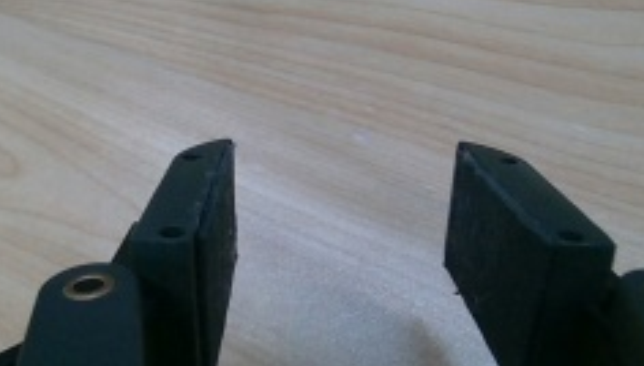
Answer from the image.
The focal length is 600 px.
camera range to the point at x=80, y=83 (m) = 0.164
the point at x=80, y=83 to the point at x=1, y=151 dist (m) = 0.029
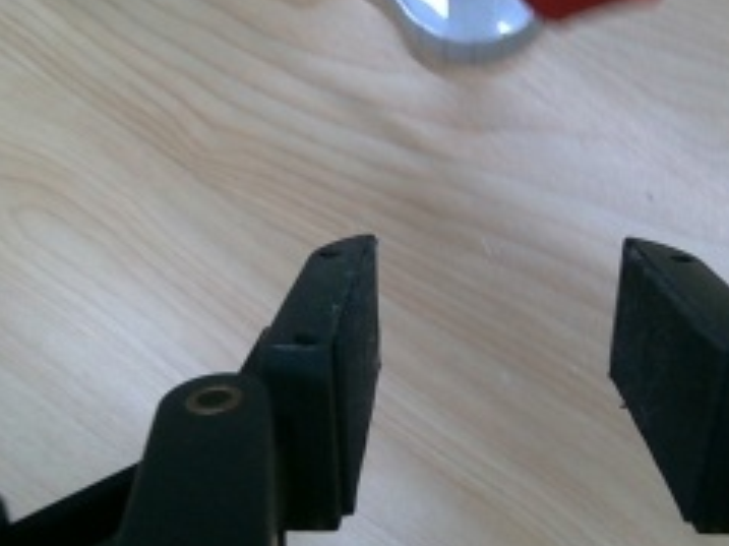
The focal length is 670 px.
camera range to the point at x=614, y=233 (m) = 0.213
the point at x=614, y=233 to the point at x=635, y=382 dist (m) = 0.127
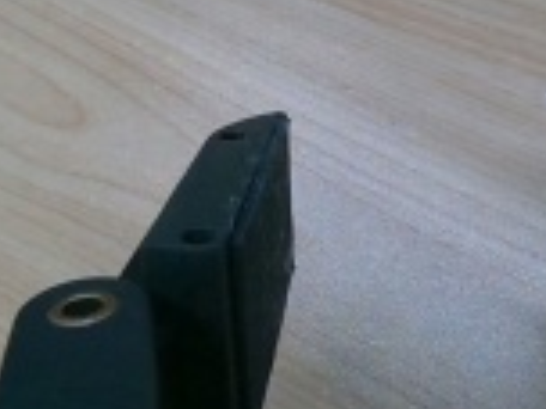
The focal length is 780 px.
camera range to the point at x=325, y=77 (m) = 0.147
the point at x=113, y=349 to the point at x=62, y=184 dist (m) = 0.082
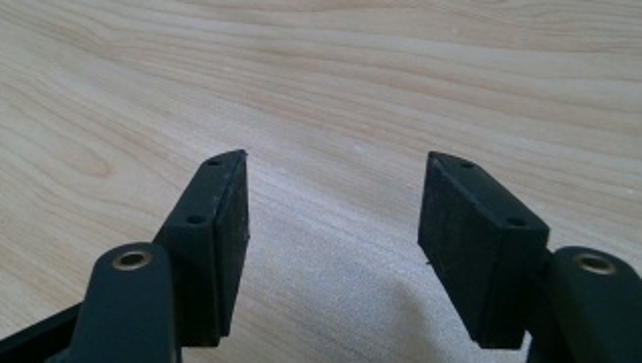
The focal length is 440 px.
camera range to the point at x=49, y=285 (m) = 0.124
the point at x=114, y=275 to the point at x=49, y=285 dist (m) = 0.080
